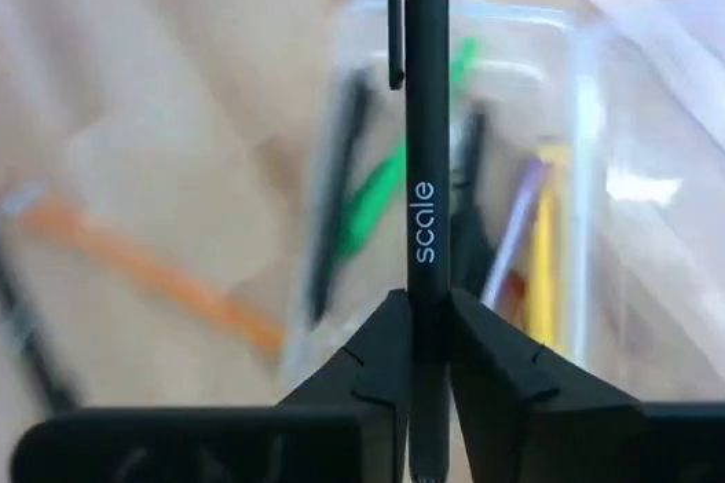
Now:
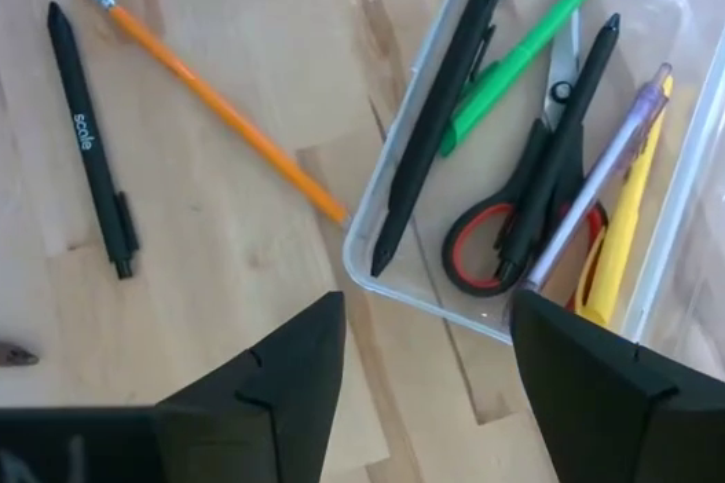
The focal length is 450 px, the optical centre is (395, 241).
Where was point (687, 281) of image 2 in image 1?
[617, 320]
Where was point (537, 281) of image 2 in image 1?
hidden
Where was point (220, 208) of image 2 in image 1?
[163, 369]
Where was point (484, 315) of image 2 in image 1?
hidden
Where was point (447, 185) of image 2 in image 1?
[373, 290]
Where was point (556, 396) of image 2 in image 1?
on the gripper
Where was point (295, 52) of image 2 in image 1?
[205, 205]
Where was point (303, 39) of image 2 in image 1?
[210, 190]
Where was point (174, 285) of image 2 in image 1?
hidden
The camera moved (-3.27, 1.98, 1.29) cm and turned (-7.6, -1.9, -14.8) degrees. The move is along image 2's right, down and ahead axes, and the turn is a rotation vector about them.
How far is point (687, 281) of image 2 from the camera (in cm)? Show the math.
Same point in image 1: (617, 320)
Lens distortion: small
Corrected for the turn = (617, 320) rotated by (7.6, 1.9, 14.8) degrees = (611, 316)
Parallax in x = 611 - 687 = -76 px
Pixels from centre = 611 - 395 = 216 px
Depth = (focal length * move right - pixels from centre * move ahead) / parallax = (450 * (-3.27) - 216 * 1.29) / (-76) = (-1471.5 - 278.64) / (-76) = -1750.14 / (-76) = 23.0 cm
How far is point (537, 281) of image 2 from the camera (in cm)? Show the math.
Same point in image 1: hidden, so can't triangulate
Depth by eye ≈ 20.8 cm
